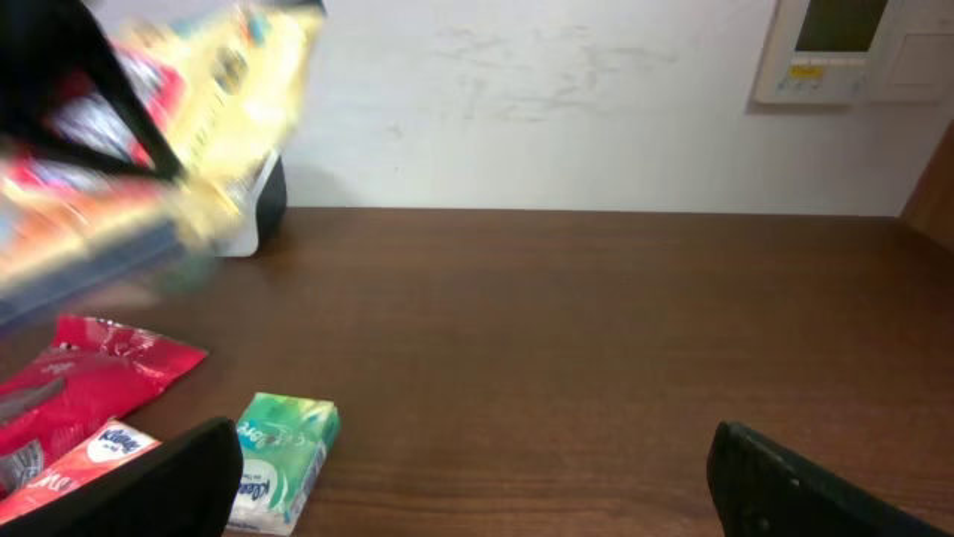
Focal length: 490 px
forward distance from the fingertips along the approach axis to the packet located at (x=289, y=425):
14 centimetres
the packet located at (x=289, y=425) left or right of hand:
left
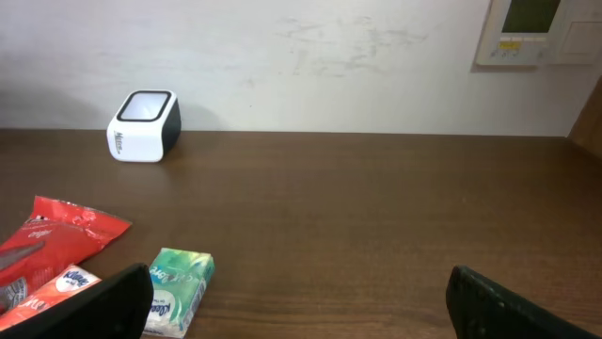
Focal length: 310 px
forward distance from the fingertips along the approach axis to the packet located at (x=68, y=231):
19 centimetres
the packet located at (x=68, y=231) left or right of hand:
left
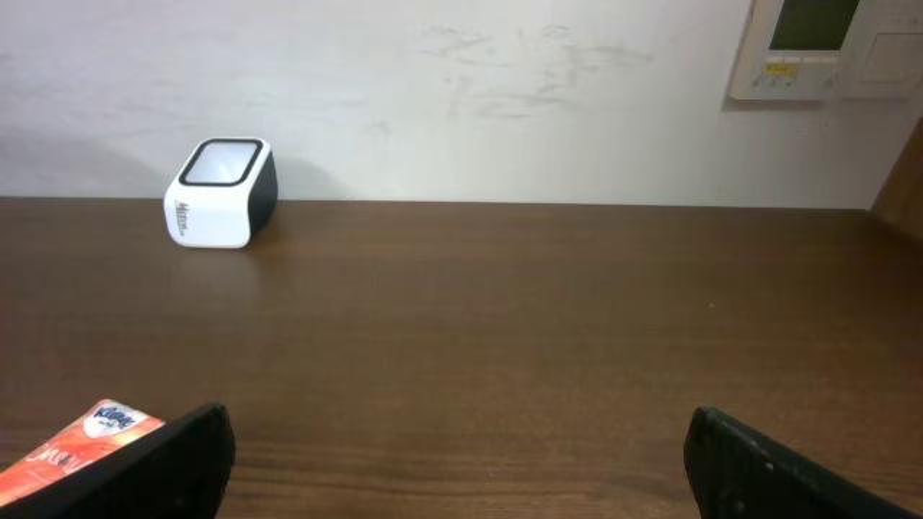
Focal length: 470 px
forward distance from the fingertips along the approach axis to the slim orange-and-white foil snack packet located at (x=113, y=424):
13 centimetres
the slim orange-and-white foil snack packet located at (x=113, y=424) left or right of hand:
left
